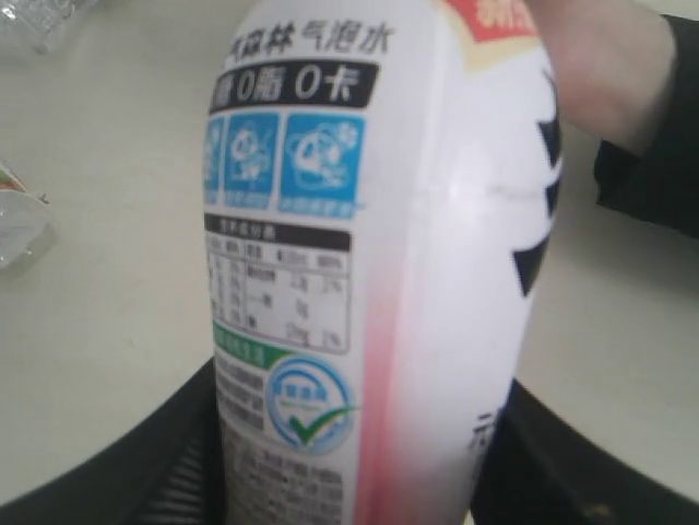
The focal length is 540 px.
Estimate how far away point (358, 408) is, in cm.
7.7
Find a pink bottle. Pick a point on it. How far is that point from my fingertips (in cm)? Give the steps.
Where the fingertips would meet: at (354, 392), depth ≈ 12.0 cm
Pink bottle: at (371, 264), depth ≈ 7.3 cm
Forward = object depth − fingertip depth = 7.3 − 12.0 = -4.7 cm
Right of the fingertips ≈ 0.2 cm
Down from the fingertips ≈ -3.1 cm
Total distance = √(forward² + right² + down²) = √((-4.7)² + 0.2² + (-3.1)²) = 5.6 cm
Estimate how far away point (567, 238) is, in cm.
32.3
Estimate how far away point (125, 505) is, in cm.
6.3
